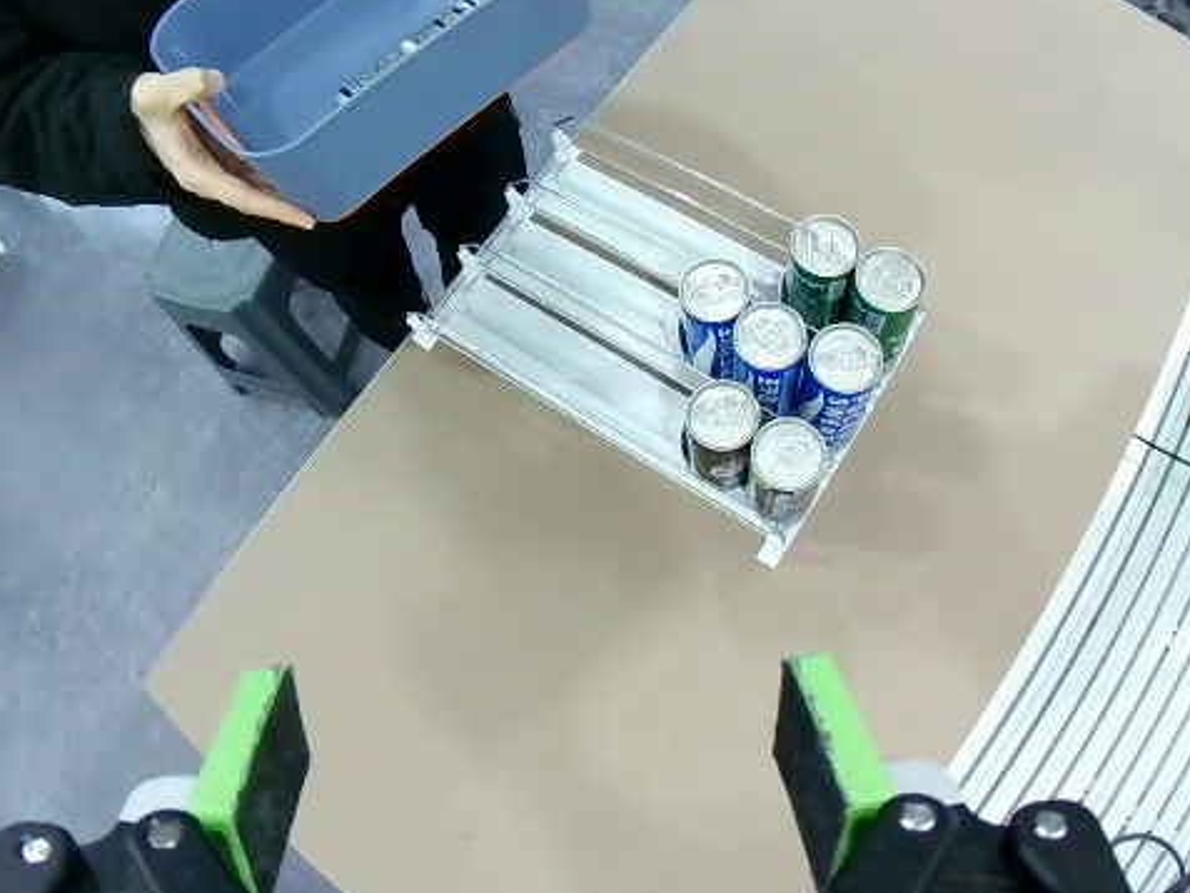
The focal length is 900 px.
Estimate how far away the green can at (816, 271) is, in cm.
66.0
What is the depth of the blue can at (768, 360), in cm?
63.0
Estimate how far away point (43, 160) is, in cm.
61.3
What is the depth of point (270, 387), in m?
1.834
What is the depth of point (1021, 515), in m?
0.662
